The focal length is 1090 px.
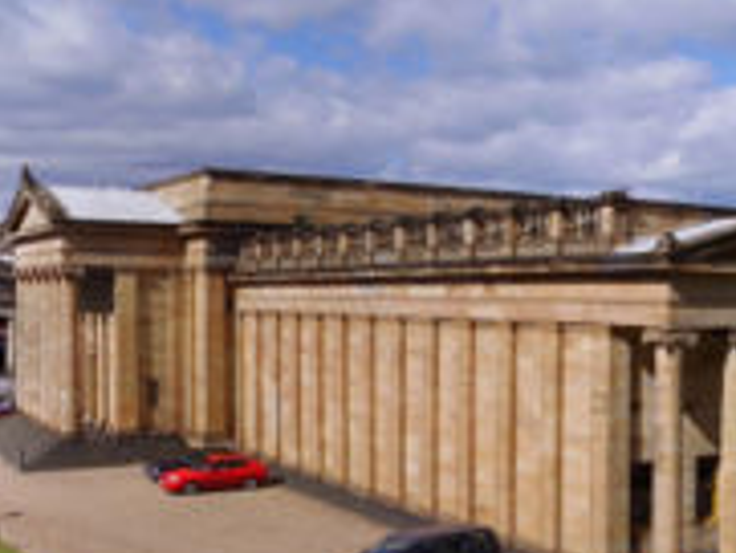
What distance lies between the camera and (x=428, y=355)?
106 ft

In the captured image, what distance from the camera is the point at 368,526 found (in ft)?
108

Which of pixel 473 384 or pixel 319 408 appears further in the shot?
pixel 319 408

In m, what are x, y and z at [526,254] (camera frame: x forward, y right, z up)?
(26.92, 4.03, 0.55)

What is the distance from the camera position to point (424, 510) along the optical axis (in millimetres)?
32628

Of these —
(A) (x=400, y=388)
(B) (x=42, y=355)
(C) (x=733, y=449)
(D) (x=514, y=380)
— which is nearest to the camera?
(C) (x=733, y=449)

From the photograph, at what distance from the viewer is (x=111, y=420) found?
156 feet

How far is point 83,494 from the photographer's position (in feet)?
129

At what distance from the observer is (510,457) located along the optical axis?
94.1ft

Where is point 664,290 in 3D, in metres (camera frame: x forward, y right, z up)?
(22.49, 6.34, -0.30)

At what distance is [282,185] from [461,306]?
20196 mm

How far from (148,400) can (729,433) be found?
29.6 meters

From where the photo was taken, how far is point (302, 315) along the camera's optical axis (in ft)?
132

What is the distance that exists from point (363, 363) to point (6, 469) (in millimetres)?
16532

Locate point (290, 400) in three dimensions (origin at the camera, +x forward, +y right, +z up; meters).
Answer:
(41.46, -2.54, -4.59)

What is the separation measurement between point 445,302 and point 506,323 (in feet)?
10.7

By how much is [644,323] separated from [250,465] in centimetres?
2018

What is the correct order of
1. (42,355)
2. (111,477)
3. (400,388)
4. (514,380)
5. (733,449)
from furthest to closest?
(42,355), (111,477), (400,388), (514,380), (733,449)

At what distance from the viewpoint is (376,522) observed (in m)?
33.3

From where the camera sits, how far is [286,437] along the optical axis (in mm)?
41577

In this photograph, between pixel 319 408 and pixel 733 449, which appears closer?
pixel 733 449

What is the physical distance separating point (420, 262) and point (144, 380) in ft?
62.5
